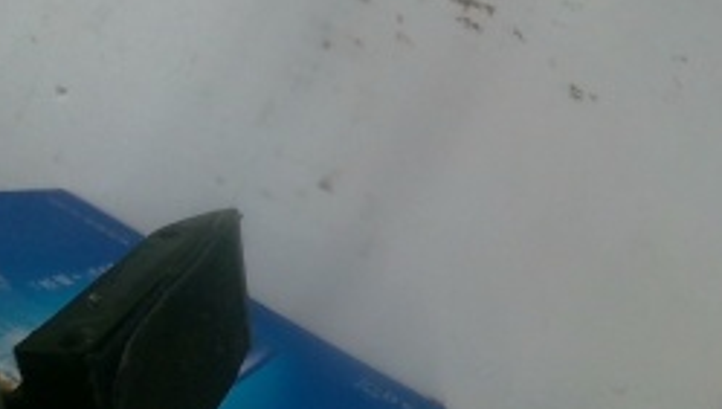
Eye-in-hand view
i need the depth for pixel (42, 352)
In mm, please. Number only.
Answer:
65
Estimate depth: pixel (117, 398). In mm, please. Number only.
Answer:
67
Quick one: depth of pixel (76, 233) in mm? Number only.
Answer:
318
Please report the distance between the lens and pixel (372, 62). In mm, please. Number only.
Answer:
339
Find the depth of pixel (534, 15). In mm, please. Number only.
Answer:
326
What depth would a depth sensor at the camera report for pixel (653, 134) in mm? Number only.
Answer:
320
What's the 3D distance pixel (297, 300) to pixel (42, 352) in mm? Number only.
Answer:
289
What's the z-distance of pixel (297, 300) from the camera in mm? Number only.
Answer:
352
